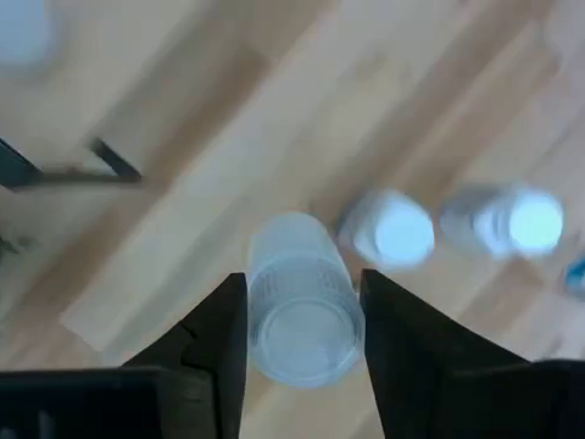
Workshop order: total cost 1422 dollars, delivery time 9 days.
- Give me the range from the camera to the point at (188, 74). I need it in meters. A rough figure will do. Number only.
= 0.30
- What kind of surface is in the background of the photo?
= It is a light brown surface that looks like wood, with planks in different shades.
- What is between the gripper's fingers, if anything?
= A whitish bottle-like container with a round cap is between the fingers.
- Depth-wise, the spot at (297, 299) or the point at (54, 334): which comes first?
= spot at (297, 299)
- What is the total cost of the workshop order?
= The total cost of the workshop order is 1422 dollars.
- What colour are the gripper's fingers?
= Black
